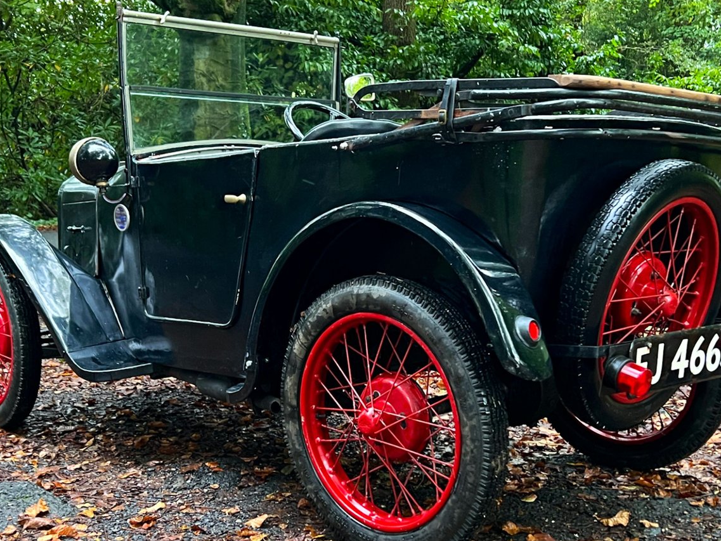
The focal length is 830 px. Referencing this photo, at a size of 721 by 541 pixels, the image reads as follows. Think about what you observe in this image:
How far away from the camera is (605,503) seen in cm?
307

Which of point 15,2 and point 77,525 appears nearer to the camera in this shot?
point 77,525

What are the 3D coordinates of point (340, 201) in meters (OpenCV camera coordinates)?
(-0.07, -0.23, 2.75)

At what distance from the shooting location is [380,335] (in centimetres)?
292

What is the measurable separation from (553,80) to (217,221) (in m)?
1.45

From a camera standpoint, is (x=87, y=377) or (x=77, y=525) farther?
(x=87, y=377)

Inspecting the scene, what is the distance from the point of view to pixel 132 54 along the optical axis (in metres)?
3.65

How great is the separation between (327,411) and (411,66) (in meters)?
8.95

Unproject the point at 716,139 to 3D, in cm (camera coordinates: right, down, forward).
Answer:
(115, -42, 269)

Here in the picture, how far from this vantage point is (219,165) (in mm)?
3134

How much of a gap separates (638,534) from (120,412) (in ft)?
8.77

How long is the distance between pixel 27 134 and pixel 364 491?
1145 centimetres

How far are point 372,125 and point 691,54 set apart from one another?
1827 cm

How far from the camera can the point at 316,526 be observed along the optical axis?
2.89m

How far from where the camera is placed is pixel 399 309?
2.47 meters

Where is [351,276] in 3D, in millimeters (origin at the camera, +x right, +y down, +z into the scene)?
(-33, 23, 3003)

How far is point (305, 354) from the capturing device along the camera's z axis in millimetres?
2713

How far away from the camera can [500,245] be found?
2.48 m

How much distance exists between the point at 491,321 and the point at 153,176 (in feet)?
5.81

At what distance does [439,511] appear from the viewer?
245cm

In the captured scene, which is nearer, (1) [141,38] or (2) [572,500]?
(2) [572,500]

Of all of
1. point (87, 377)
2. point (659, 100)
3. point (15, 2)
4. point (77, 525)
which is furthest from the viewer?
point (15, 2)

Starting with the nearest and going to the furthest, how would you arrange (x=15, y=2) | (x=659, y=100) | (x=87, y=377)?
(x=659, y=100) < (x=87, y=377) < (x=15, y=2)
